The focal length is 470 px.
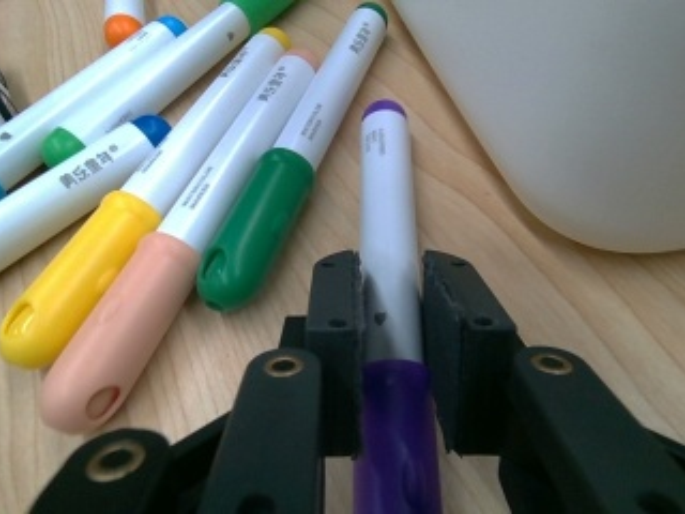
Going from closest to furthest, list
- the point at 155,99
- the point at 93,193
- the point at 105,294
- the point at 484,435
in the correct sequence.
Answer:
the point at 484,435, the point at 105,294, the point at 93,193, the point at 155,99

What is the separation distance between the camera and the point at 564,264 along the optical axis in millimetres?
125

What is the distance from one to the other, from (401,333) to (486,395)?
0.021 metres

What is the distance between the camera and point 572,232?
0.388 feet

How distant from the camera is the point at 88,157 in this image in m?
0.133

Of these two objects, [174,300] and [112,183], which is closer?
[174,300]

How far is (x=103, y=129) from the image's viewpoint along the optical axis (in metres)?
0.143

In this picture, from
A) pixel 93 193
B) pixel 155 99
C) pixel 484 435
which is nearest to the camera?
pixel 484 435

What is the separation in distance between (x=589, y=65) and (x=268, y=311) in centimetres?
9.1

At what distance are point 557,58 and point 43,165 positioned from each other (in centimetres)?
15.1

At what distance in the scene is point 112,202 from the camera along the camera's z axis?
121 mm

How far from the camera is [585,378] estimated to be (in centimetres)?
6.3

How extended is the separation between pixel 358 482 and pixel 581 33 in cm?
9.2

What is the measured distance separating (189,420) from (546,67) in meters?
0.112

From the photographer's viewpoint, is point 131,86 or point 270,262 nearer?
point 270,262

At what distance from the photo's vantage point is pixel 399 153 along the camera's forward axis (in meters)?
0.129

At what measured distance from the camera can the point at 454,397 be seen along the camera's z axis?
7.2 centimetres

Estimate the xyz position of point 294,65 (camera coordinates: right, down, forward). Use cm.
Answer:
(-1.6, -6.4, 15.4)

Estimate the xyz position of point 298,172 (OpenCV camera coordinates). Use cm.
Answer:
(-1.2, -2.3, 12.7)

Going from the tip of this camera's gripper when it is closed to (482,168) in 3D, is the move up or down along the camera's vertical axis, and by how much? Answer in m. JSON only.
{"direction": "up", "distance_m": 0.035}

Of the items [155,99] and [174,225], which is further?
[155,99]

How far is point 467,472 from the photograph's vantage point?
0.300 ft

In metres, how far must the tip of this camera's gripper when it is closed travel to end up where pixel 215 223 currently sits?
0.048

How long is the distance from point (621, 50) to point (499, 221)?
0.188 ft

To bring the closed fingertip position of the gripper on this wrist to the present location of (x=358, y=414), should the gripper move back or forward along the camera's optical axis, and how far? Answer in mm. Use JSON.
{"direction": "back", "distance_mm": 39}

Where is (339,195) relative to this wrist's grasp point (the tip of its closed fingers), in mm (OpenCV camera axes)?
(-12, -25, 29)

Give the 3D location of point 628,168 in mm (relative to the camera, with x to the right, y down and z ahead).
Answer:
(62, -19, 100)
